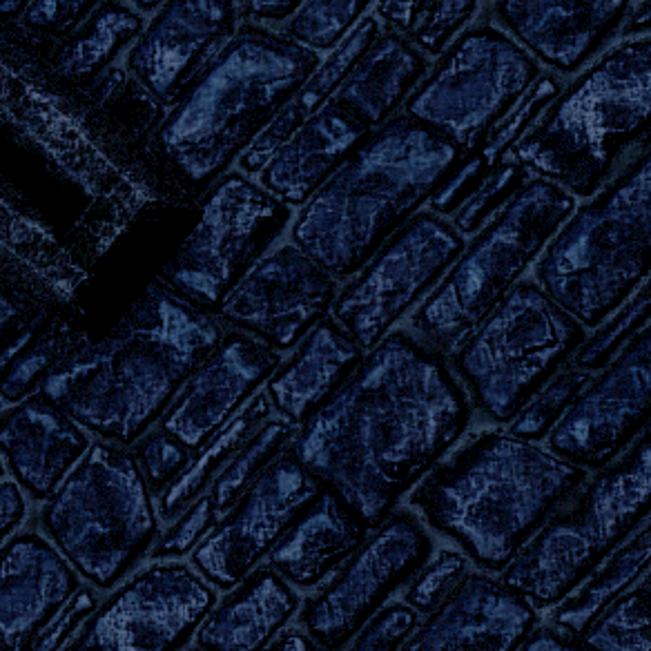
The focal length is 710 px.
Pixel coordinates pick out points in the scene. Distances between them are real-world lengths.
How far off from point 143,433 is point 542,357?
6.69 feet

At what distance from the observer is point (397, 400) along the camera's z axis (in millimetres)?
3631

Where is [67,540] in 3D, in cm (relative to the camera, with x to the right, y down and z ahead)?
(-137, 114, 358)

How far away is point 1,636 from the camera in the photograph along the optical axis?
139 inches

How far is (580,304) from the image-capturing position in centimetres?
366

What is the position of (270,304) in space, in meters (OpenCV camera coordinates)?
(-0.30, -0.10, 3.68)

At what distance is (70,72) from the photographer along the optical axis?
12.5 ft

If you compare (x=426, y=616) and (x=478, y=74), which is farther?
(x=478, y=74)

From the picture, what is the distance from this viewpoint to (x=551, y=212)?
371cm

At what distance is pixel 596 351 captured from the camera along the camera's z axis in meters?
3.64

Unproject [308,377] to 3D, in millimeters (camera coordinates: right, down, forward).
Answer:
(-101, 275, 3646)

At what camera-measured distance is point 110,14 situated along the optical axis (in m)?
3.85

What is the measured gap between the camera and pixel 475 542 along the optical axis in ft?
11.7

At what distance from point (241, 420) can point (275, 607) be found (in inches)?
37.7

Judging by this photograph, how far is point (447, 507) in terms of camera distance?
141 inches

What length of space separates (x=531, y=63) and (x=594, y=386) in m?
1.63

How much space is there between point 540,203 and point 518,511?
4.97ft

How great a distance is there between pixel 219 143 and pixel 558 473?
2.38 metres

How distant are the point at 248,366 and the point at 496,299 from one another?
128 cm
